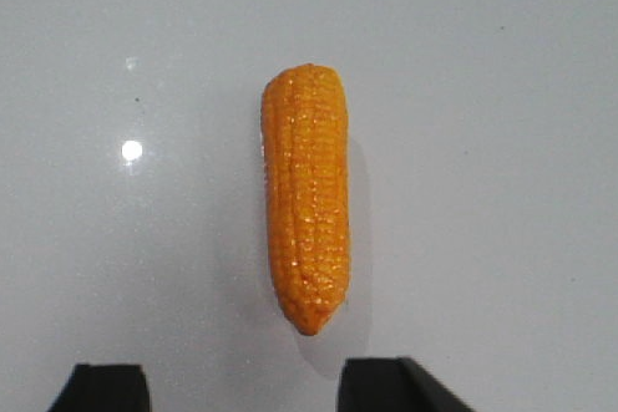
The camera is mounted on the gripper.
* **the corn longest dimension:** 0.132m.
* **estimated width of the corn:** 0.037m.
